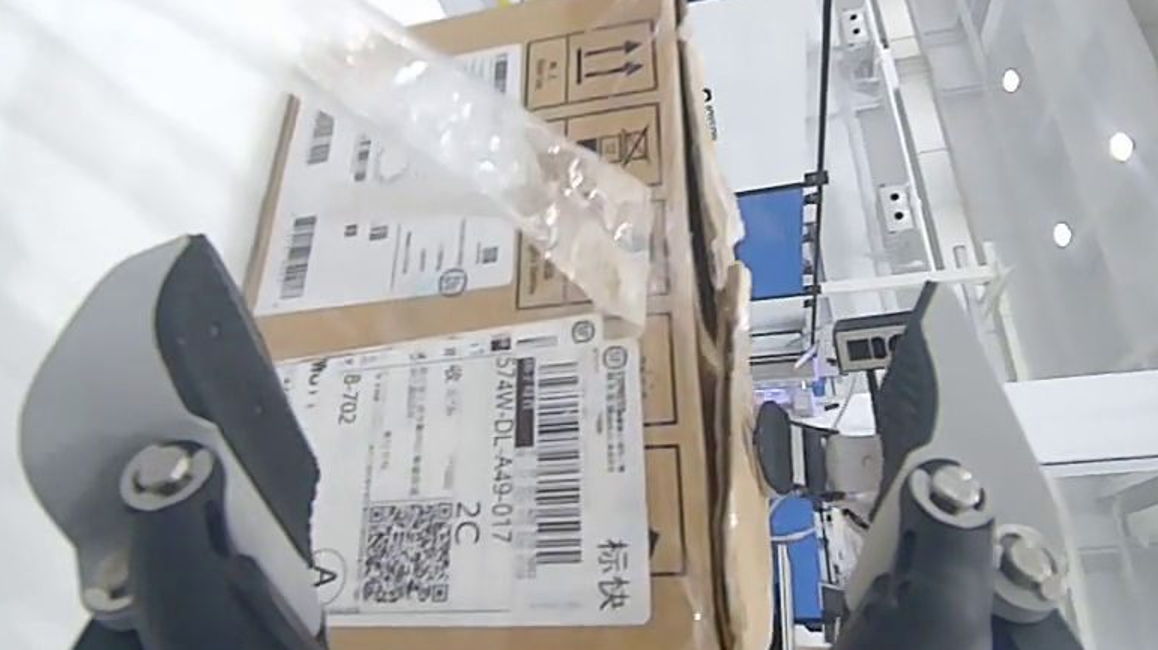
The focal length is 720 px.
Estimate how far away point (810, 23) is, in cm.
276.4
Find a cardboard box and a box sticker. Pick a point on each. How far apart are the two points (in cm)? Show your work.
Cardboard box: pixel (542, 509), depth ≈ 20.4 cm
Box sticker: pixel (482, 466), depth ≈ 21.5 cm
Gap in the image plane ≈ 2.1 cm
Depth gap = 21.5 - 20.4 = 1.1 cm
Distance = √(gap in the image plane² + depth gap²) = √(2.1² + 1.1²) = 2.4 cm
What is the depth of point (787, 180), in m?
3.69
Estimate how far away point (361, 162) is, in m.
0.28
